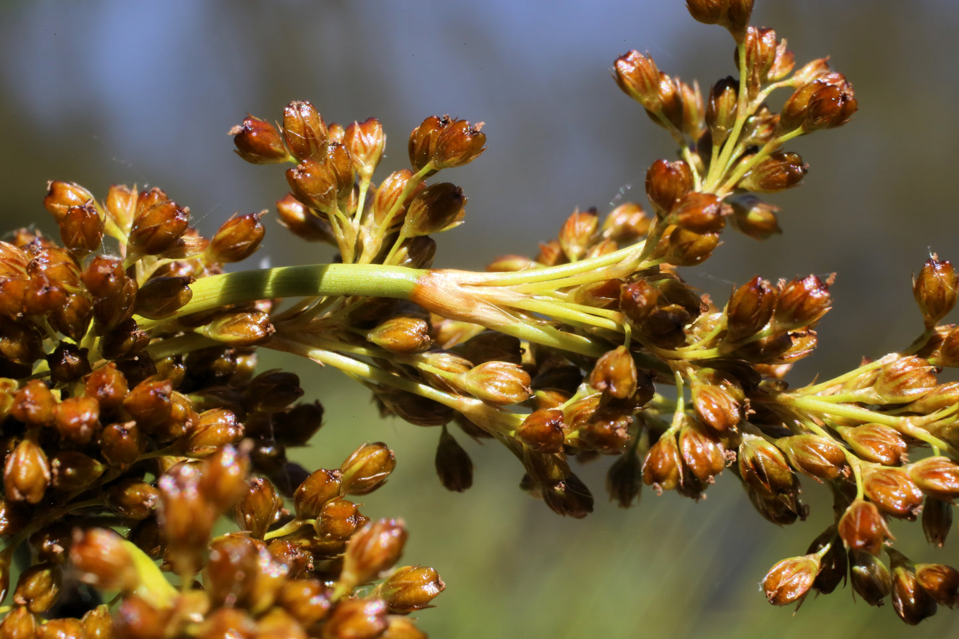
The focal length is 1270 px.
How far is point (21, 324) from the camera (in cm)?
5.6
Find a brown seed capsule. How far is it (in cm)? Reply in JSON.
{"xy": [409, 589], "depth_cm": 5.9}
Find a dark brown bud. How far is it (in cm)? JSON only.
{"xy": [498, 383], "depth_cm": 6.0}
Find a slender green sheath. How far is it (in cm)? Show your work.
Position in the image: (300, 285)
Endpoints: (141, 324), (421, 273)
Apparent size = √((421 - 141)² + (324 - 273)²) = 285 px
True size ≈ 1.3 cm
Depth = focal length × true size / apparent size = 1270 × 1.3 / 285 = 5.8 cm
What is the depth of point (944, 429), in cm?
5.7
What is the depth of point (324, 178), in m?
0.06
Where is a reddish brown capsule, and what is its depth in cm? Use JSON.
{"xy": [258, 141], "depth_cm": 6.2}
